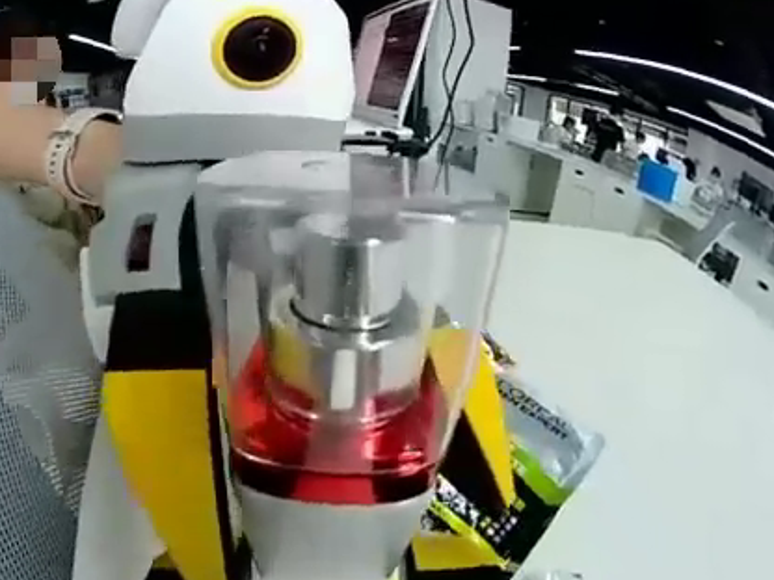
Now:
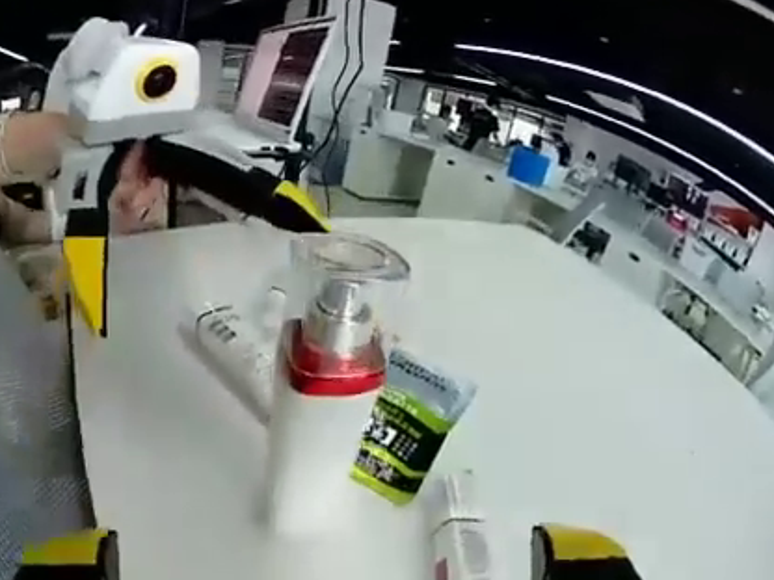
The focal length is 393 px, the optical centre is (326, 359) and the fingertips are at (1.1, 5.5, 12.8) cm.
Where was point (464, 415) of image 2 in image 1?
[585, 480]
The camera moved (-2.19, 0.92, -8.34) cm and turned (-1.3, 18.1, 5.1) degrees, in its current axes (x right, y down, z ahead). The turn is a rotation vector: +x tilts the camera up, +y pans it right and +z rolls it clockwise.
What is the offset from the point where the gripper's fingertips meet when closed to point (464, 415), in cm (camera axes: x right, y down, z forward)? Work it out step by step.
Match in image 1: (585, 480)
Lens distortion: too large to triangulate
Depth by eye ≈ 32.2 cm
Right of the camera ≈ 11.8 cm
Down from the camera ≈ 4.8 cm
From the fingertips = (right, down, depth) - fingertips = (11.8, 4.8, 32.2) - (1.1, 5.5, 12.8) = (10.7, -0.7, 19.4) cm
Between the fingers? no
